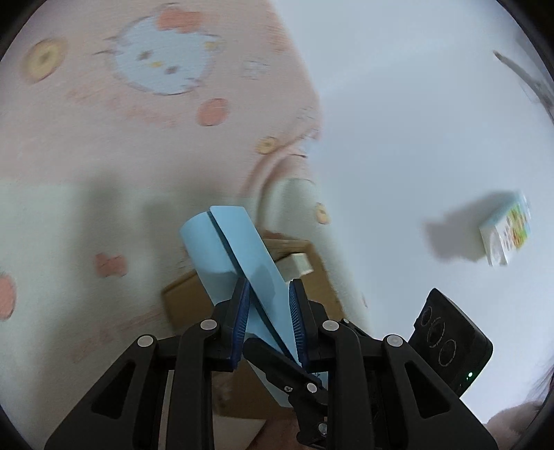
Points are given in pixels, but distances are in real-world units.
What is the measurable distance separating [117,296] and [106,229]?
0.360 ft

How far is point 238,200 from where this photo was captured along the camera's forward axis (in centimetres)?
59.9

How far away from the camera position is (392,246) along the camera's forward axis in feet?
2.02

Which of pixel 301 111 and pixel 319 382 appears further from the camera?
pixel 301 111

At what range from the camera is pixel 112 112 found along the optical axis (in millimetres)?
221

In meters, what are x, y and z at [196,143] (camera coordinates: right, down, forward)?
(-0.162, -0.184, 0.398)

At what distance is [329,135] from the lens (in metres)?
0.65

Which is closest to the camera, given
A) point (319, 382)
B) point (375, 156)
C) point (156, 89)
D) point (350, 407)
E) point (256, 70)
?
point (350, 407)

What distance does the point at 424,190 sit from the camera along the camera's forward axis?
555 millimetres

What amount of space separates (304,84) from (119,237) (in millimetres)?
556

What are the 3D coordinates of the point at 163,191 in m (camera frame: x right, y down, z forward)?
(-0.236, -0.086, 0.404)

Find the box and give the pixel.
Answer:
[312,270]

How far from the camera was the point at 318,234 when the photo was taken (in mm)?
565

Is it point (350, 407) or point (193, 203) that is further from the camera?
point (193, 203)

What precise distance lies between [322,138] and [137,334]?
72.8 centimetres

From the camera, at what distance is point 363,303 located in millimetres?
564

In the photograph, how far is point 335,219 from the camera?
0.64m

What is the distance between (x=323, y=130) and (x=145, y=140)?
558 mm
